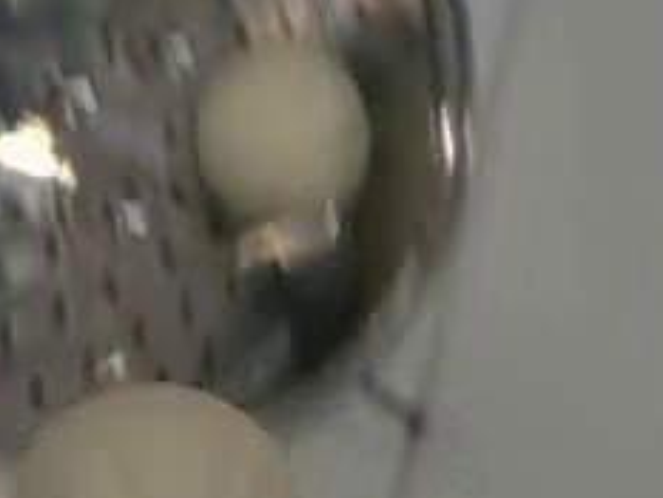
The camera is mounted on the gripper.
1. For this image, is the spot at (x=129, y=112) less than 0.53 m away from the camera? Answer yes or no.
Yes
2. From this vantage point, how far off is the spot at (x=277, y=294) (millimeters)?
About 395 mm
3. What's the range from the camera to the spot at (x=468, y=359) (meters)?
About 0.643 m
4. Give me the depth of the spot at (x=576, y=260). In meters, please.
About 0.607 m
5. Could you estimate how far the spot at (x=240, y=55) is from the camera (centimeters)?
About 41.0 cm
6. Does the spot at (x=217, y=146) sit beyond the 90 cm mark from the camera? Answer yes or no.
No
